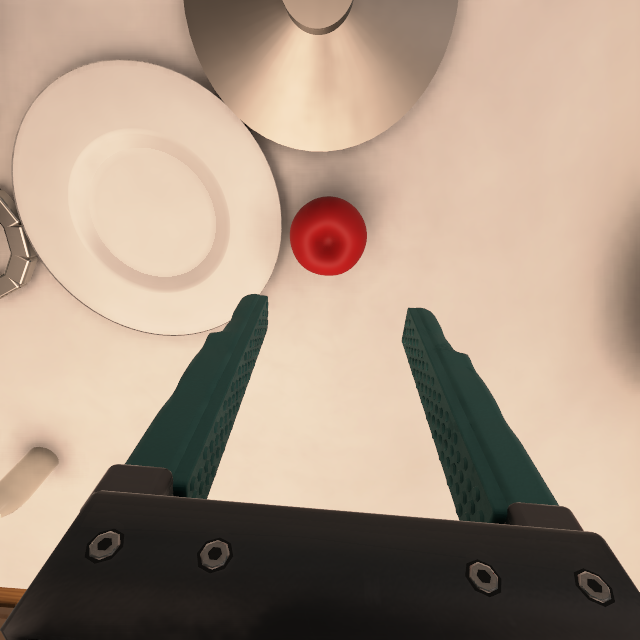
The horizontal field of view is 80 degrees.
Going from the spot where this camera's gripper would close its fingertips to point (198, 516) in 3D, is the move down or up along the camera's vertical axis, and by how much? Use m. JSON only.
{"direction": "down", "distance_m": 0.030}

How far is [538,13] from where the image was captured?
0.848 feet

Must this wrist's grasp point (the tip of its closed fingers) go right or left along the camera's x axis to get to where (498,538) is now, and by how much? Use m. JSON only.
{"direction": "right", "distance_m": 0.020}

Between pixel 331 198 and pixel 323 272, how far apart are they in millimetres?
54

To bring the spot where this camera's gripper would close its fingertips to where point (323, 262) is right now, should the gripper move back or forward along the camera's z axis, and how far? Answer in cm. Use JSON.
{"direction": "forward", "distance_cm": 10.8}

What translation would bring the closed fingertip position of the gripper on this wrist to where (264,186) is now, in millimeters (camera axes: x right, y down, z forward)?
(-51, -105, 133)

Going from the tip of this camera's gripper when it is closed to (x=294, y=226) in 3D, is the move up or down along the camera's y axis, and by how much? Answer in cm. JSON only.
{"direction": "up", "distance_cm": 6.7}

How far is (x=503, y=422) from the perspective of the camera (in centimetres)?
9.9

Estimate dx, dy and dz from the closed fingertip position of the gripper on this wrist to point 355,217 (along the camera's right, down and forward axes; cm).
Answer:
(1.8, -7.3, 10.3)

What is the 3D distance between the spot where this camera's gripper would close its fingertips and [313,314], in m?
0.194

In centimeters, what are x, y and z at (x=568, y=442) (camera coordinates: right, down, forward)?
(27.4, 13.5, 42.0)

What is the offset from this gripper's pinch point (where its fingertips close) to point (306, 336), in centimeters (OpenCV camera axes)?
(-2.0, 1.7, 20.4)

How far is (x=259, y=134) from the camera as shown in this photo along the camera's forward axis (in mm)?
296

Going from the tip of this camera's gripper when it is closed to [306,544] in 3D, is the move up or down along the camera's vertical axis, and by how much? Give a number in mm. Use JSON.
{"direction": "down", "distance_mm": 33}

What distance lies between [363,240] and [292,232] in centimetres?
5.2

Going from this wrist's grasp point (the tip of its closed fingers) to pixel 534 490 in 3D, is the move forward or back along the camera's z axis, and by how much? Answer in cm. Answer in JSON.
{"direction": "back", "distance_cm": 8.9}

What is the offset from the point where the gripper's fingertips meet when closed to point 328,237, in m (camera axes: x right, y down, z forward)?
(-0.001, -0.059, 0.109)

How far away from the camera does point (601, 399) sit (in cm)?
39.3

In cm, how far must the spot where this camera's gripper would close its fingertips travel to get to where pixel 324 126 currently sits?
17.7

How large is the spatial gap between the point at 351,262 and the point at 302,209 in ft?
0.173
